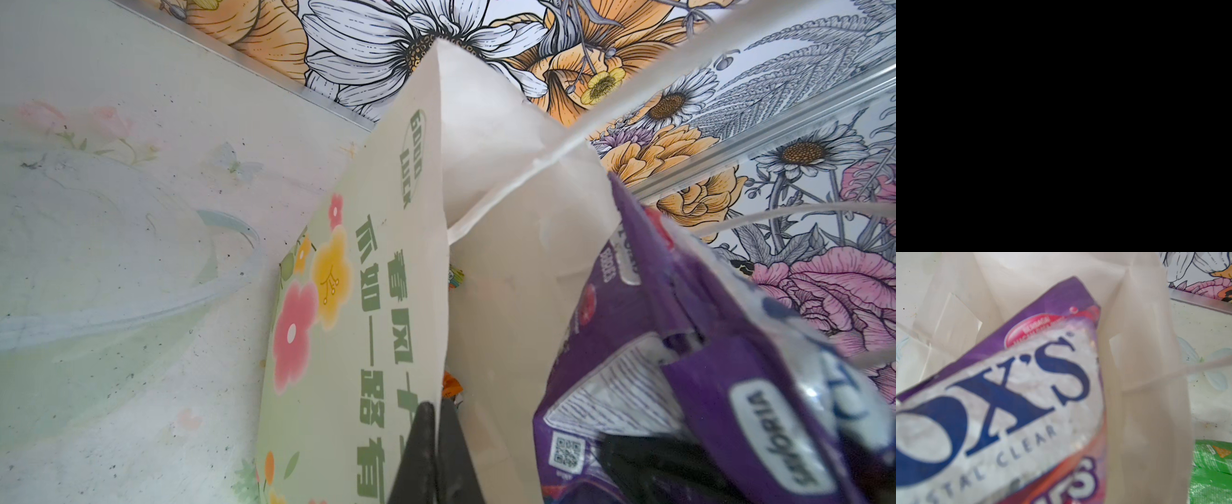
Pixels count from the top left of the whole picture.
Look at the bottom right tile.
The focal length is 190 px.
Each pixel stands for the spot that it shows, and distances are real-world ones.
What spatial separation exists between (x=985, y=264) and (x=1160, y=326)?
0.404 ft

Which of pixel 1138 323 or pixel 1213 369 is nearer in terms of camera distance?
pixel 1138 323

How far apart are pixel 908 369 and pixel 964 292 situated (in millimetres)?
65

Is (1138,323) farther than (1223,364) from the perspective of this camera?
No

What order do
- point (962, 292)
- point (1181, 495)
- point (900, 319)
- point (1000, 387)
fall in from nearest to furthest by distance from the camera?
1. point (1000, 387)
2. point (1181, 495)
3. point (962, 292)
4. point (900, 319)

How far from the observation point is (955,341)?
12.3cm

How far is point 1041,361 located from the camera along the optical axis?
7.2 centimetres

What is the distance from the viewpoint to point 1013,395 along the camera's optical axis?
0.204ft

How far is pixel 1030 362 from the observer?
0.232 ft

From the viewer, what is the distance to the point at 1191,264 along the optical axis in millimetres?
428

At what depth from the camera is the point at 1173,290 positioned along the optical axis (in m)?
0.475

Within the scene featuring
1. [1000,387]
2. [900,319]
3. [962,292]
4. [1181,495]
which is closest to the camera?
[1000,387]

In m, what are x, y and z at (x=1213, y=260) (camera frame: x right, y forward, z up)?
(0.252, 0.416, 0.192)

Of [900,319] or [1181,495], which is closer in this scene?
[1181,495]

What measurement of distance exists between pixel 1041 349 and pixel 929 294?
3.47 inches

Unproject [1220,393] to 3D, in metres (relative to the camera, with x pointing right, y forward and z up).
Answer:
(0.272, 0.409, -0.029)

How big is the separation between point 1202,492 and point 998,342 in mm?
376

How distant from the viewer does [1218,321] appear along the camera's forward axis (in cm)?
45.0

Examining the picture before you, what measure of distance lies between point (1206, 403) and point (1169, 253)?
266 mm

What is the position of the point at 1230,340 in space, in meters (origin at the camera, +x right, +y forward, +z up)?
(0.302, 0.442, 0.064)

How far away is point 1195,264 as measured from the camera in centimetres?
42.8

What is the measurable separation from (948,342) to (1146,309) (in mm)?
125

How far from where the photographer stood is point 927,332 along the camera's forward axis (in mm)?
103
